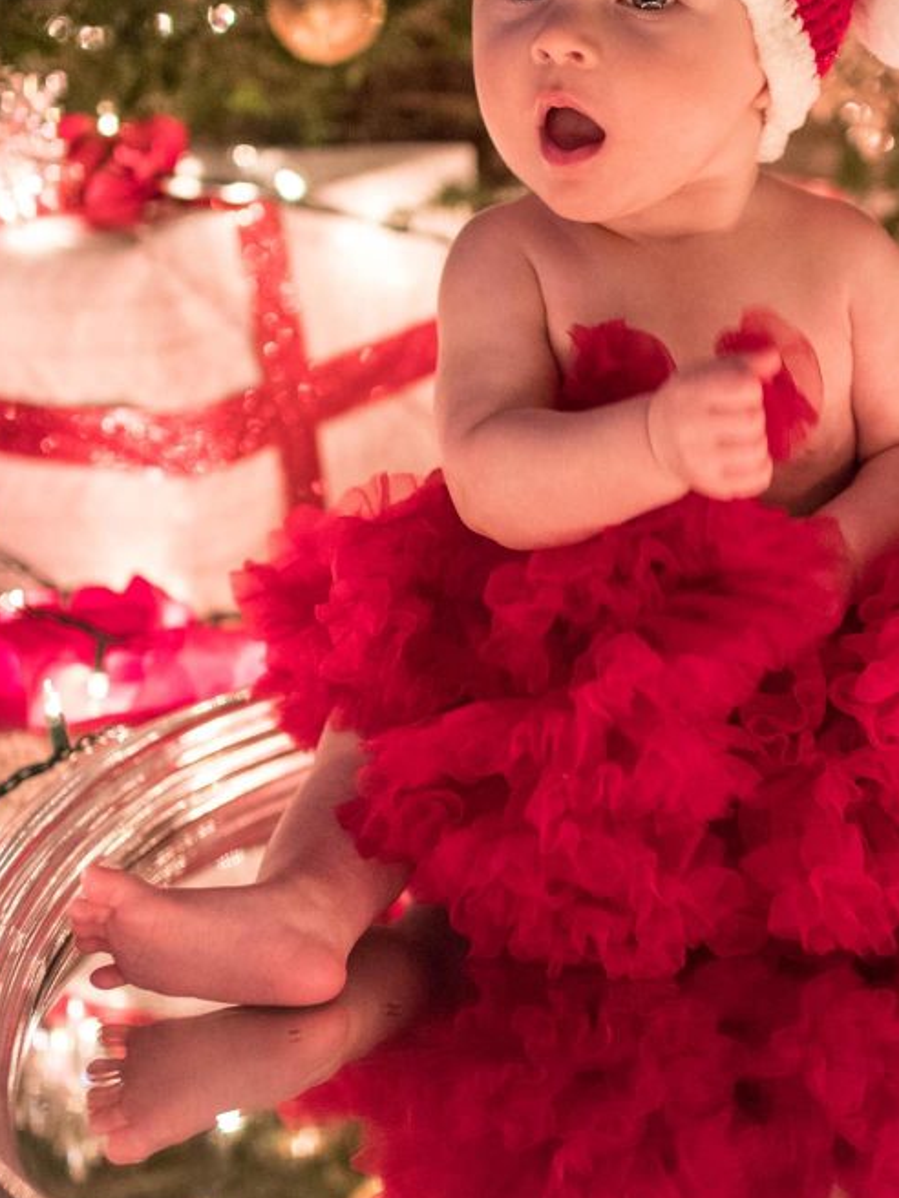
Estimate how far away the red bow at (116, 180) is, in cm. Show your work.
Opposite edges: (61, 140), (189, 140)
Real size ≈ 9.1 cm
Apparent size = 189 - 61 = 128 px
Focal length ≈ 2140 px
Distance from the camera = focal length × real size / apparent size = 2140 × 9.1 / 128 = 152.1 cm
